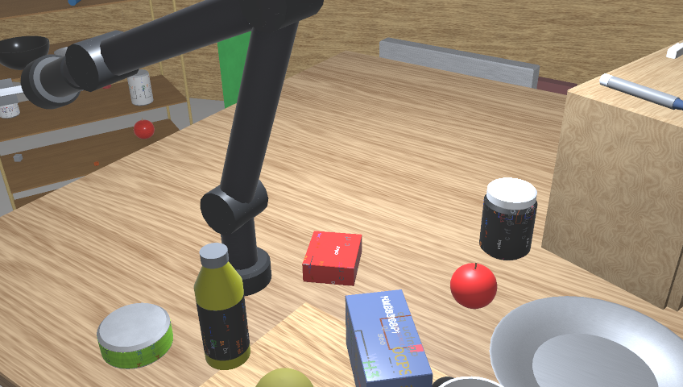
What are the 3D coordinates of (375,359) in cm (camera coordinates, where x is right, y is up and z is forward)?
(3.5, -16.9, 66.1)

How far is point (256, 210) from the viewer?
835mm

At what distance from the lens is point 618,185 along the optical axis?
2.701ft

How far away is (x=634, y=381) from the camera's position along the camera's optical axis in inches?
28.62

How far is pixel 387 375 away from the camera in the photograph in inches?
25.33

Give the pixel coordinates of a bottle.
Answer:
(221, 310)

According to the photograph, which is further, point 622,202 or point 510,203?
point 510,203

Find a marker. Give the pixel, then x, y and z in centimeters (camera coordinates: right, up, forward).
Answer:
(642,92), at (37.0, 12.4, 80.1)

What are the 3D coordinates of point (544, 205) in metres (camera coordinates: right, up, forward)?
(0.329, -0.019, 1.059)

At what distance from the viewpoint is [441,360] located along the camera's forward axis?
76.5 cm

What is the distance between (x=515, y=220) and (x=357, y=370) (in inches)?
12.89

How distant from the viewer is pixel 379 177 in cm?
114.7

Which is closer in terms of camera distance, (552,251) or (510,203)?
(510,203)

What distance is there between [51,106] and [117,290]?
0.278 metres

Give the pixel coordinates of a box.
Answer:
(333,258)

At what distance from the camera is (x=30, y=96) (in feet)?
2.991

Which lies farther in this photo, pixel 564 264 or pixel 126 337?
pixel 564 264

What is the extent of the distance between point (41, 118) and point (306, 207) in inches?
59.65

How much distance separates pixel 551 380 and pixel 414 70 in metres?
1.023

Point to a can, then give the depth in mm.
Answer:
(134,335), 759 mm

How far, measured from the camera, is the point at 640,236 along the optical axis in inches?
32.45
